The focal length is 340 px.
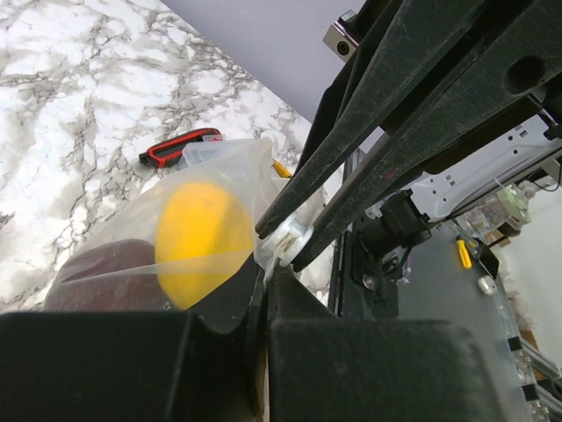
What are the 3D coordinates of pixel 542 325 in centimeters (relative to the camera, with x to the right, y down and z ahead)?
(180.4, 76.9, 236.9)

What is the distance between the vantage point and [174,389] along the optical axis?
3.4 centimetres

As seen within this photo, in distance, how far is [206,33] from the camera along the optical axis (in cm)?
73.3

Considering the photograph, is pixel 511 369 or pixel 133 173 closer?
pixel 133 173

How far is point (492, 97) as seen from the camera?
0.289 feet

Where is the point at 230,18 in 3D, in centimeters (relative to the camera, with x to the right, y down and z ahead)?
(-11.0, -40.8, 70.7)

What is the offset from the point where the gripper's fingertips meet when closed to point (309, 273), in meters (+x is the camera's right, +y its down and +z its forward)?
(0.046, 0.069, 0.370)

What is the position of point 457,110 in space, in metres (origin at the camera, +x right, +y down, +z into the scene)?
(0.046, -0.028, 0.090)

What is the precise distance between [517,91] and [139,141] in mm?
453

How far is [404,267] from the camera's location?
0.681 metres

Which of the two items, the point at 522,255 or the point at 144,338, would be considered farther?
the point at 522,255

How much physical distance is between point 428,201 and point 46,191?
497mm

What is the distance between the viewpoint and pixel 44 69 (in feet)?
1.396

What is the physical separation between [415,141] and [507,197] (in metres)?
1.053

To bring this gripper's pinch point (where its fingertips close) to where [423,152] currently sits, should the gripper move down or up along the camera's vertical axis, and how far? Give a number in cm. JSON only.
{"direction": "up", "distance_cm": 3.6}

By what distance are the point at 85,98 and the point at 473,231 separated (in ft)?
3.461

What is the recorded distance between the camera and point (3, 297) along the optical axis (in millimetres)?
279

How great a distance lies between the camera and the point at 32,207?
331 mm

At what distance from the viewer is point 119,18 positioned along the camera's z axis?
576 millimetres

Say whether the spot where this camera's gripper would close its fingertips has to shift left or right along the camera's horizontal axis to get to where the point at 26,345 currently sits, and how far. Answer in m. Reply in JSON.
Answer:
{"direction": "left", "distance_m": 0.017}

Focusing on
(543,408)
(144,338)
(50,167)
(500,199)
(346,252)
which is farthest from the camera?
(500,199)

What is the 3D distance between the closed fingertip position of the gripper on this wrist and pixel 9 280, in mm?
268

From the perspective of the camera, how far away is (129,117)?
1.540 ft

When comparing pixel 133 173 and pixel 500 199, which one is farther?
pixel 500 199

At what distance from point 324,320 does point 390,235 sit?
589 mm

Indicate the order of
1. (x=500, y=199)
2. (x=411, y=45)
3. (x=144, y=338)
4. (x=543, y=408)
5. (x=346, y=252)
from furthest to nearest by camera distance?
(x=500, y=199)
(x=543, y=408)
(x=346, y=252)
(x=411, y=45)
(x=144, y=338)

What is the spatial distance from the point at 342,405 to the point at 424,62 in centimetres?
8.8
